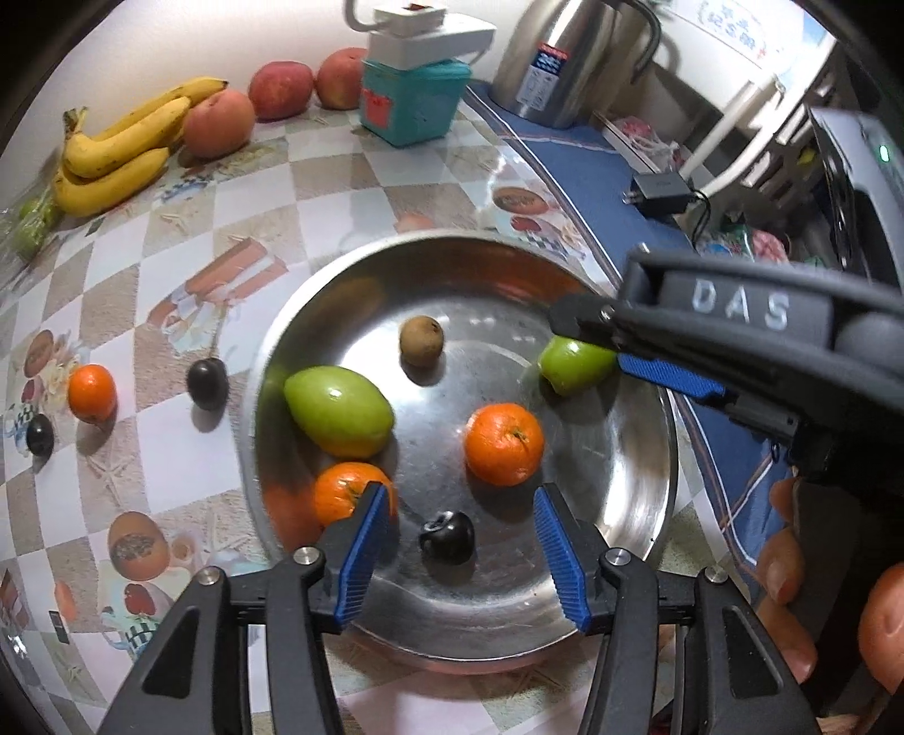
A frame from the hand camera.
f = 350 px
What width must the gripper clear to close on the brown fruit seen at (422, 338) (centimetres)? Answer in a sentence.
A gripper closing on the brown fruit seen at (422, 338) needs an opening of about 2.3 cm.

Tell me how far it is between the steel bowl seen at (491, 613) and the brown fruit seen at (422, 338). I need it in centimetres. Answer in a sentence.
The vector from the steel bowl seen at (491, 613) to the brown fruit seen at (422, 338) has a length of 14.7 cm.

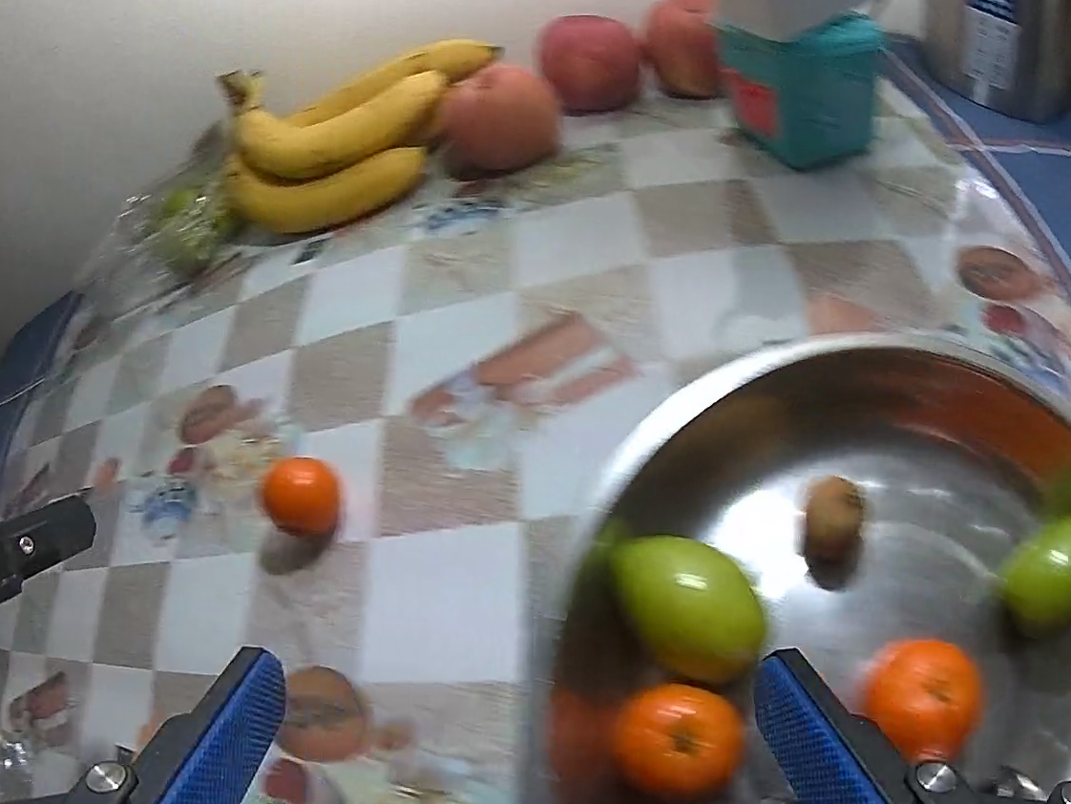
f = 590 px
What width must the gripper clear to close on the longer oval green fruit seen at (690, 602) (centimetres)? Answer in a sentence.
A gripper closing on the longer oval green fruit seen at (690, 602) needs an opening of about 3.6 cm.

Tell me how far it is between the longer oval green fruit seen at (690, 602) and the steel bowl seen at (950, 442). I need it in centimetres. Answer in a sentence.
The vector from the longer oval green fruit seen at (690, 602) to the steel bowl seen at (950, 442) has a length of 12.5 cm.

